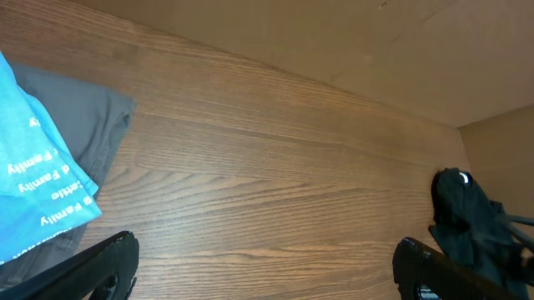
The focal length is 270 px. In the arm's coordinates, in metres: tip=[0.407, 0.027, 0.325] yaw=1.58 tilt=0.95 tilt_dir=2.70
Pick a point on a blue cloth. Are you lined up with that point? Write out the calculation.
Blue cloth: at (48, 188)
Going straight down, the gripper lands at: (136, 250)
Gap right in the picture ≈ -0.101 m
Gap up in the picture ≈ 0.056 m
Picture right, in the arm's axes = (cos(yaw), sin(yaw)) = (cos(1.58), sin(1.58)) = (-0.009, 1.000)
Picture up, in the arm's axes = (-sin(yaw), cos(yaw)) = (-1.000, -0.009)
Move = gap right × picture right + gap up × picture up = -0.101 × (-0.009, 1.000) + 0.056 × (-1.000, -0.009) = (-0.055, -0.102) m
New position = tip + move = (0.407, 0.027) + (-0.055, -0.102) = (0.352, -0.075) m
Length of the move = √((-0.055)² + (-0.102)²) = 0.116 m
Lined up (within 0.02 m)? 0.116 ≥ 0.02, so no
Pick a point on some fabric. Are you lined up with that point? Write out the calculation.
Fabric: at (89, 111)
Going straight down, the gripper lands at: (136, 250)
Gap right in the picture ≈ -0.085 m
Gap up in the picture ≈ 0.148 m
Picture right, in the arm's axes = (cos(yaw), sin(yaw)) = (cos(1.58), sin(1.58)) = (-0.009, 1.000)
Picture up, in the arm's axes = (-sin(yaw), cos(yaw)) = (-1.000, -0.009)
Move = gap right × picture right + gap up × picture up = -0.085 × (-0.009, 1.000) + 0.148 × (-1.000, -0.009) = (-0.147, -0.086) m
New position = tip + move = (0.407, 0.027) + (-0.147, -0.086) = (0.260, -0.059) m
Length of the move = √((-0.147)² + (-0.086)²) = 0.170 m
Lined up (within 0.02 m)? 0.170 ≥ 0.02, so no
